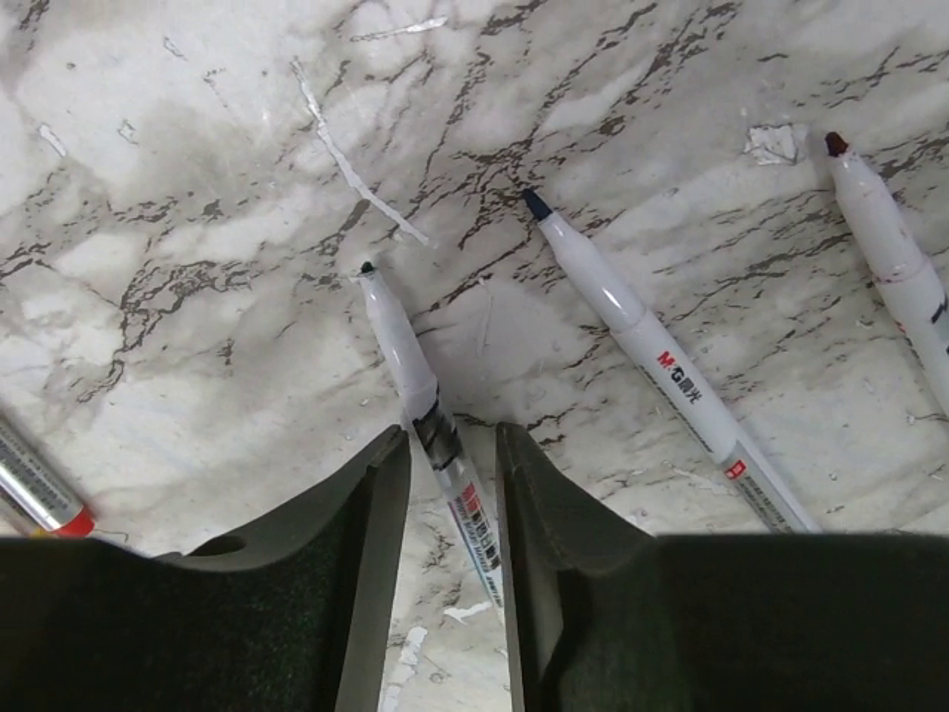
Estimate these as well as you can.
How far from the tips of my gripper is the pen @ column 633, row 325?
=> Roughly 0.054 metres.
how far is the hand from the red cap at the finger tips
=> It measures 0.119 metres.
